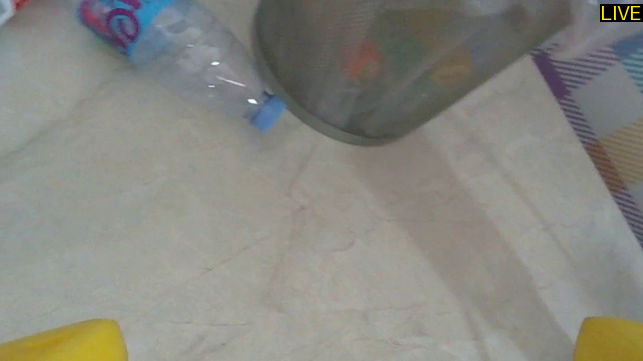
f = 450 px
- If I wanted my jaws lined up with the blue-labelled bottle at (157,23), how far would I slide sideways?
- Looks like 137 mm left.
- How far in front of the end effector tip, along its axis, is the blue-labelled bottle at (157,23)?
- Looks like 271 mm.
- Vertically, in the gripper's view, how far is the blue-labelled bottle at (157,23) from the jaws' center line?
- I'd say 28 mm up.
